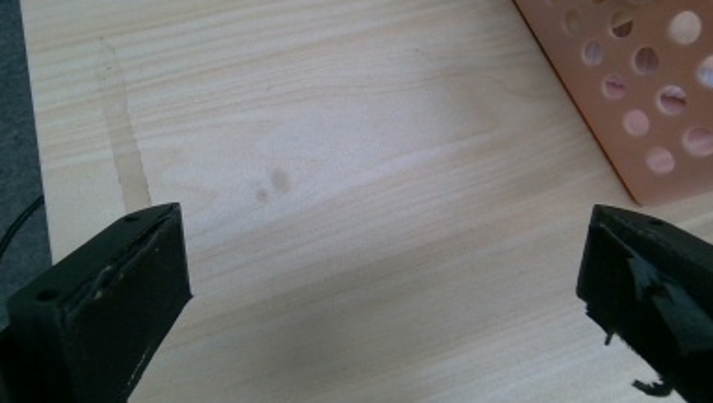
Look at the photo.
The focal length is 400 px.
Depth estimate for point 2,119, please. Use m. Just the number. 0.809
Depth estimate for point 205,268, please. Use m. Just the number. 0.141
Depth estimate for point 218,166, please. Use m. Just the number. 0.152
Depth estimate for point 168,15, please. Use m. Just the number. 0.170
